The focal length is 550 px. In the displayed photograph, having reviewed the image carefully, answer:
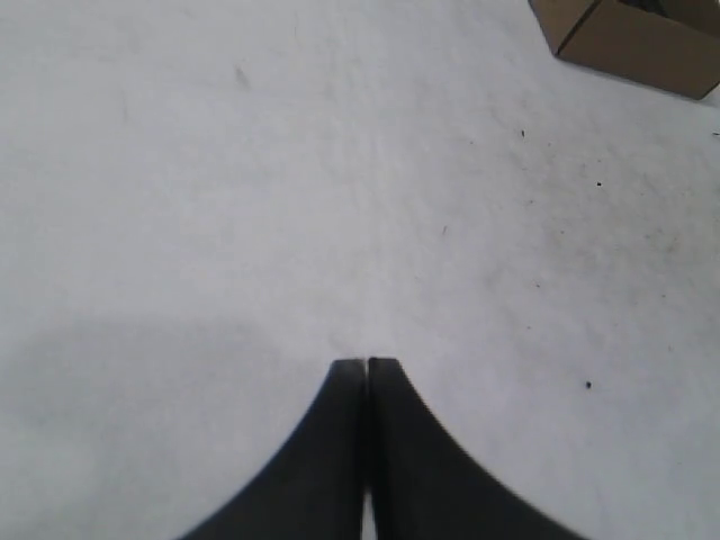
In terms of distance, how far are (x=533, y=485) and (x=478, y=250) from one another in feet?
0.323

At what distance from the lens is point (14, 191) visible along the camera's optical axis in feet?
0.608

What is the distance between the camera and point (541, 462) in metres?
0.203

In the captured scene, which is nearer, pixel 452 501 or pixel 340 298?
pixel 452 501

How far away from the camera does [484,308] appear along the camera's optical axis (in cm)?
23.3

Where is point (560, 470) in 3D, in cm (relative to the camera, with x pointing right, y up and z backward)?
(7.3, -8.2, -20.5)

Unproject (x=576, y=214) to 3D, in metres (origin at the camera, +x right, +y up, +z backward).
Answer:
(0.113, 0.017, -0.292)

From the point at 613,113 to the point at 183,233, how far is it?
0.293m

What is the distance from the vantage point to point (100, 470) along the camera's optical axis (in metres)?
0.152

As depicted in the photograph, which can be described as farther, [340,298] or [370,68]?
[370,68]

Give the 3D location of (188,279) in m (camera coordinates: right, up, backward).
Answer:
(-0.059, -0.011, -0.191)

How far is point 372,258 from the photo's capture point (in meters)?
0.226

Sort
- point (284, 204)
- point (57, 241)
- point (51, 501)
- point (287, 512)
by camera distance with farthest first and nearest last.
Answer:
point (284, 204), point (57, 241), point (51, 501), point (287, 512)

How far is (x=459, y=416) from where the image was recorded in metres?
0.201

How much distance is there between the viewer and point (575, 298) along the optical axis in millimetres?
256

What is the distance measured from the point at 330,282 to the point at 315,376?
3.8cm

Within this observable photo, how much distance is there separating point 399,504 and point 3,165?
0.183 m

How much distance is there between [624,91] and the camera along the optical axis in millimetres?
389

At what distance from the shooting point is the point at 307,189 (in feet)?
0.765

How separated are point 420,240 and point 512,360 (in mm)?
62

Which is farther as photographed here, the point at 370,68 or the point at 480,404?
the point at 370,68

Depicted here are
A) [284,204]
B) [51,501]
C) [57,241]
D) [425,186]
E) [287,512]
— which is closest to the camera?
[287,512]

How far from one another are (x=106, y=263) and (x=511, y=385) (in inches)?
6.05
